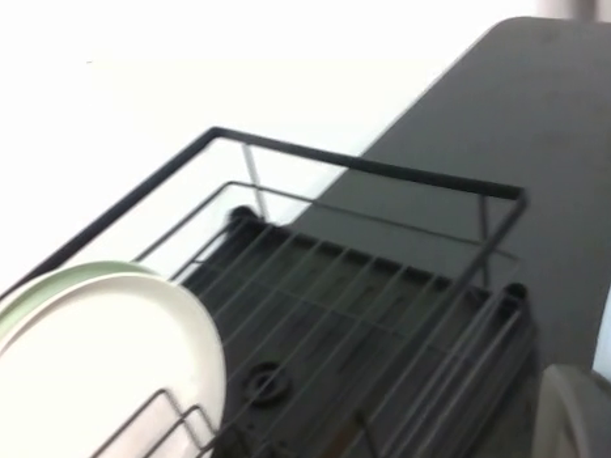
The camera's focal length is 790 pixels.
distance from pixel [101, 105] to pixel [535, 219], in cm?
roughly 40.2 centimetres

Distance of pixel [535, 219] from the lens, in cm?
roughly 73.7 centimetres

Find the depth of pixel [571, 293]. I need it in cm.
roughly 64.9 centimetres

How far does the camera sit from pixel [100, 254], in cm?
roughly 69.2 centimetres

the depth at pixel [136, 346], in cm?
roughly 52.1 centimetres

How much distance lies between pixel [100, 254] and pixel [136, 346], point to point, in cm?
roughly 19.3 centimetres

